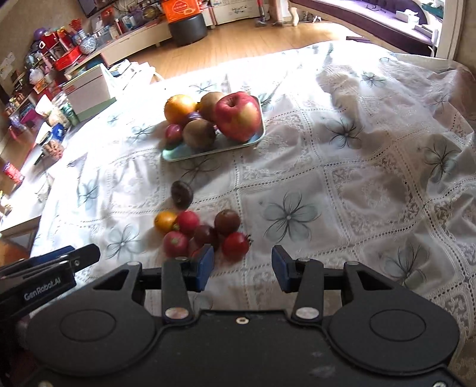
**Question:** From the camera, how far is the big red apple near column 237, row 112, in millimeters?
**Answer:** 320 millimeters.

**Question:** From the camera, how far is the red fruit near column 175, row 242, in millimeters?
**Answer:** 294 millimeters.

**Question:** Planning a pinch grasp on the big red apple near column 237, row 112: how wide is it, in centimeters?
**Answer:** I'd put it at 7.6 centimeters.

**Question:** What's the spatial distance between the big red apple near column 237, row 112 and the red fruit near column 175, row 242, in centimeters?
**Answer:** They're about 21.1 centimeters apart.

